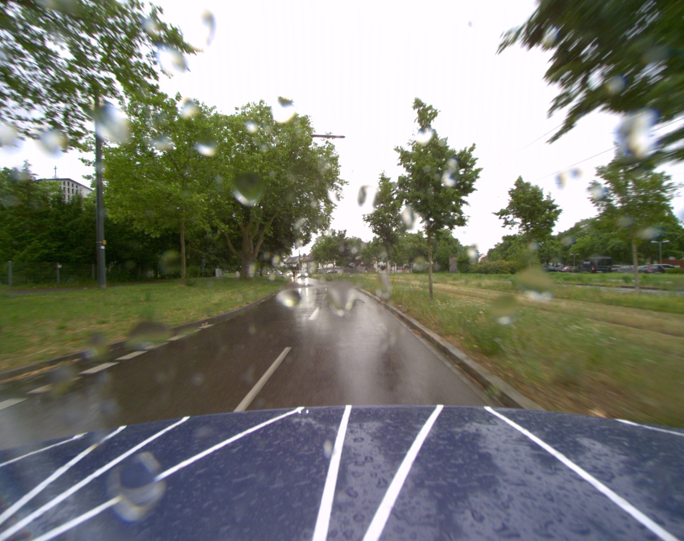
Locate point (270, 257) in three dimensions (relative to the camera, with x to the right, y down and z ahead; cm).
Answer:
(-1010, -180, 3906)

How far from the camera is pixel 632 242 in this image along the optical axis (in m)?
11.2

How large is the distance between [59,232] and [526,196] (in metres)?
29.9

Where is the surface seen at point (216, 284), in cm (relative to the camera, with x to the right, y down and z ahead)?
(-940, 108, 2077)

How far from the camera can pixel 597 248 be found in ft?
177

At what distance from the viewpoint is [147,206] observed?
50.1 feet

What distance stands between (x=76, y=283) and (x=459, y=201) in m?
23.9

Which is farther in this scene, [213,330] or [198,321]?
[198,321]

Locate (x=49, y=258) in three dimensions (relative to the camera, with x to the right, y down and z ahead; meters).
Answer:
(-17.87, -0.74, 17.11)

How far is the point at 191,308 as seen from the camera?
36.2 feet

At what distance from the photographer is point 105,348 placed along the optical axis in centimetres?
615

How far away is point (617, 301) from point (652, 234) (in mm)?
48293

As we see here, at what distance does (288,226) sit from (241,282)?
33.9ft

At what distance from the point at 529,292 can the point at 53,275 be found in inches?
1116

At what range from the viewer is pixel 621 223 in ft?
37.2

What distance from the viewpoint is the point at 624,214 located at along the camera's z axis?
11.7 meters

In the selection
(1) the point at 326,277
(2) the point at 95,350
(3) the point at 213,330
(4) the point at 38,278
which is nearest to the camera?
(2) the point at 95,350

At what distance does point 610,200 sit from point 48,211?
31.4 meters

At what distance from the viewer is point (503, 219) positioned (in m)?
17.6

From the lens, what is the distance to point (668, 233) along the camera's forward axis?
39.7 meters

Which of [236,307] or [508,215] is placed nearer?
[236,307]

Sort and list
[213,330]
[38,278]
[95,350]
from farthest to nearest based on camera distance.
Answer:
[38,278]
[213,330]
[95,350]

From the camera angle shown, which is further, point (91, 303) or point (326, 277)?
point (326, 277)
